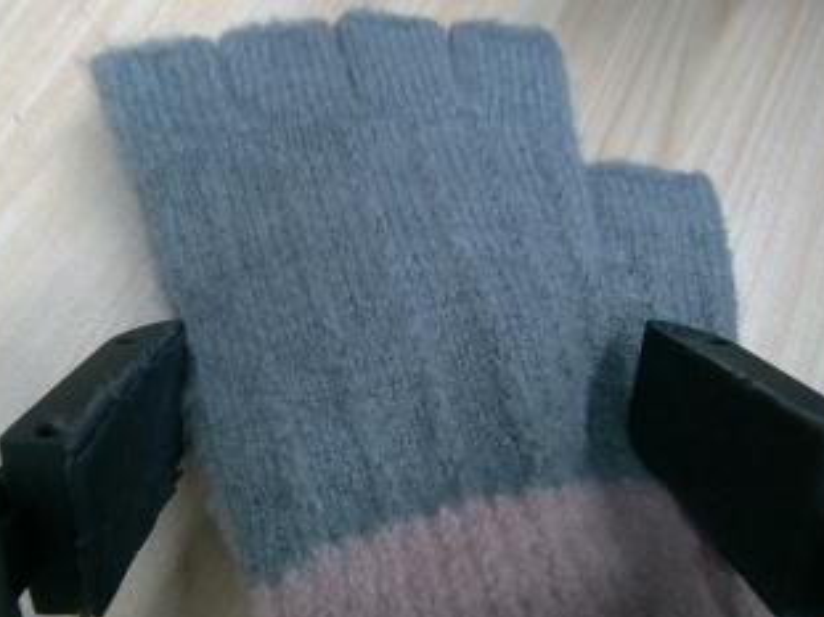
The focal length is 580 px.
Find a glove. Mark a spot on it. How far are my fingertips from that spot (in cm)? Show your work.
Where the fingertips would meet: pixel (412, 350), depth ~ 11.2 cm
Glove: pixel (382, 266), depth ~ 9.3 cm
Ahead = object depth - fingertip depth = 9.3 - 11.2 = -1.9 cm
Right of the fingertips ~ -0.7 cm
Down from the fingertips ~ -1.5 cm
Distance = sqrt(ahead**2 + right**2 + down**2) = sqrt((-1.9)**2 + (-0.7)**2 + (-1.5)**2) = 2.5 cm
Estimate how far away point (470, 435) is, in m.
0.088
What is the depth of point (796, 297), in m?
0.126
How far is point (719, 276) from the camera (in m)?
0.104
